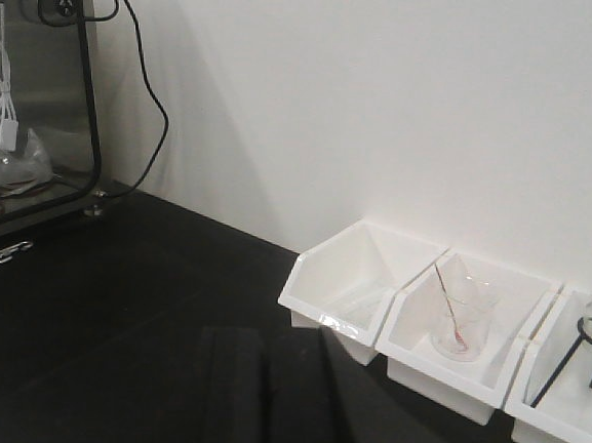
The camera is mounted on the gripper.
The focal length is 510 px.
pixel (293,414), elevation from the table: 0.399m
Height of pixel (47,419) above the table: 0.000m
